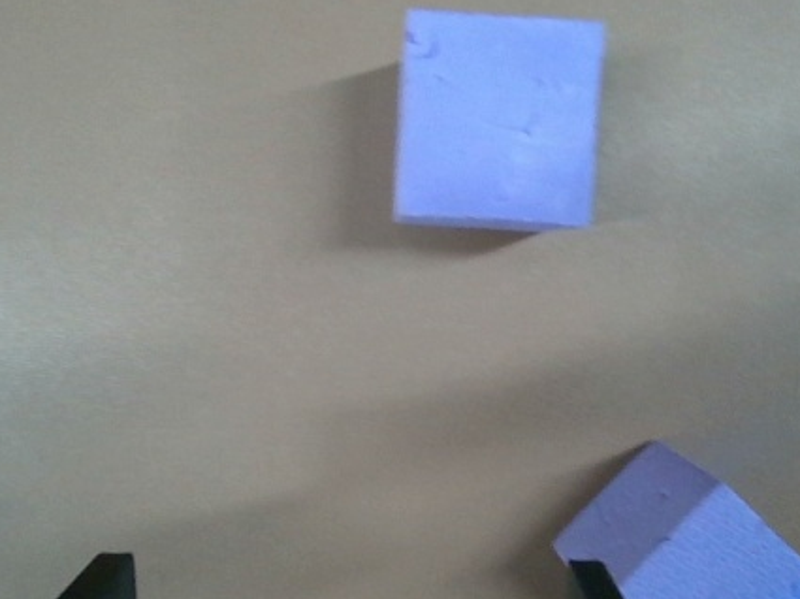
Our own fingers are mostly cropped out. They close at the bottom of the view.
Determine the left-right offset of the purple block at pixel 497,91 from the fingertips.
Options: 4.1cm to the right | 4.1cm to the left
=> 4.1cm to the right
In gripper-forward terms, how far away is the purple block at pixel 497,91 from the tips?
Options: 11.1cm | 4.1cm | 6.7cm
=> 6.7cm
